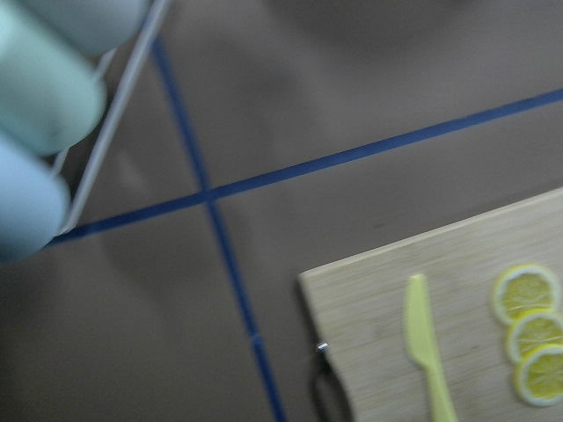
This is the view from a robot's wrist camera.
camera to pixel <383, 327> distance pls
That's 34.8 cm.
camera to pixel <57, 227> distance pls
That's 26.0 cm.
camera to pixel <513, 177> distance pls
That's 36.1 cm.
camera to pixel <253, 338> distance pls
That's 36.0 cm.
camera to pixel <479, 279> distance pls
That's 35.0 cm.
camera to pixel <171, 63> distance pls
That's 34.4 cm.
